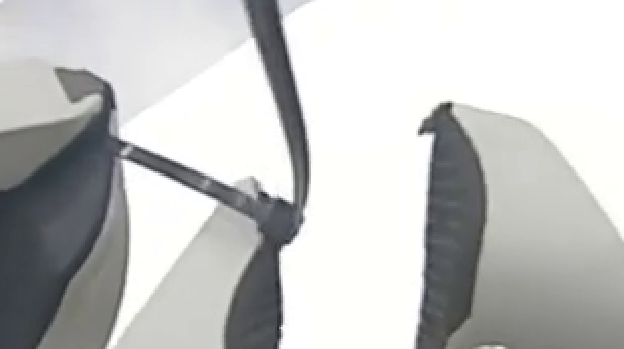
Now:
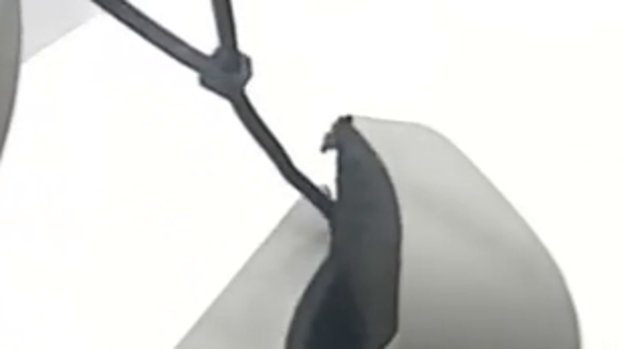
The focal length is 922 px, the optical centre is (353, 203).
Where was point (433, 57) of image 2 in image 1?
hidden
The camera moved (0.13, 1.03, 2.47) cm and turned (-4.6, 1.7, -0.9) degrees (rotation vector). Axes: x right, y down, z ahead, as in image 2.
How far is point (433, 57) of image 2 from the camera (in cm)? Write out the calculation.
Match in image 1: hidden, so can't triangulate
Estimated depth ≈ 43.1 cm
